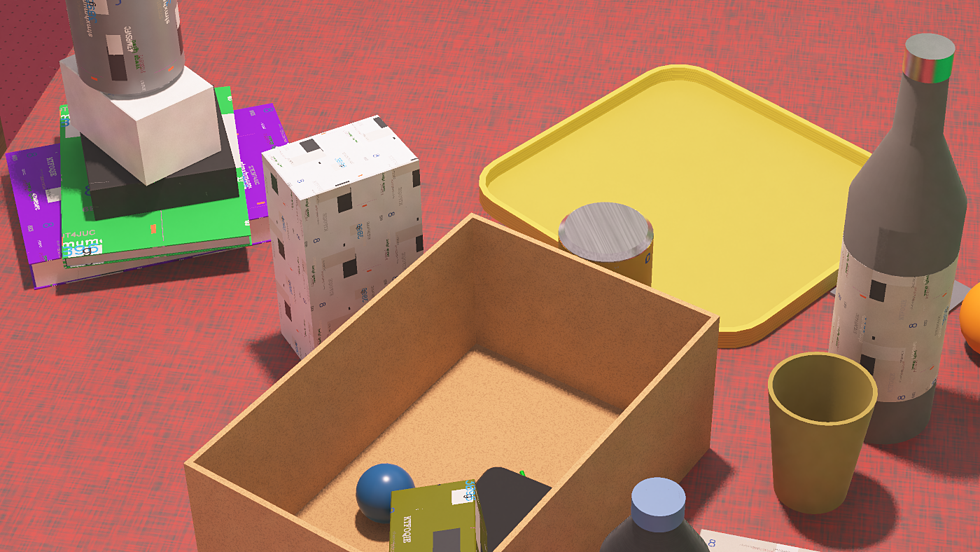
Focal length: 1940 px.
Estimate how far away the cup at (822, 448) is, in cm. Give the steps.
Actual span ≈ 10.7 cm
Opposite edges: (822, 352), (822, 513)
Span in pixels = 513 - 352 = 161 px
Depth = focal length · actual span / span in pixels = 1940 · 10.7 / 161 = 128.9 cm
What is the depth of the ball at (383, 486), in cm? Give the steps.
Actual span ≈ 3.8 cm
Opposite edges: (364, 514), (398, 466)
Span in pixels = √((398 - 364)² + (514 - 466)²) = 59 px
Depth = focal length · actual span / span in pixels = 1940 · 3.8 / 59 = 124.9 cm
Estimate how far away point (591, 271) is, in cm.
131.6
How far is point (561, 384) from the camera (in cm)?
139.6
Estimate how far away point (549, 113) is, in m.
1.67
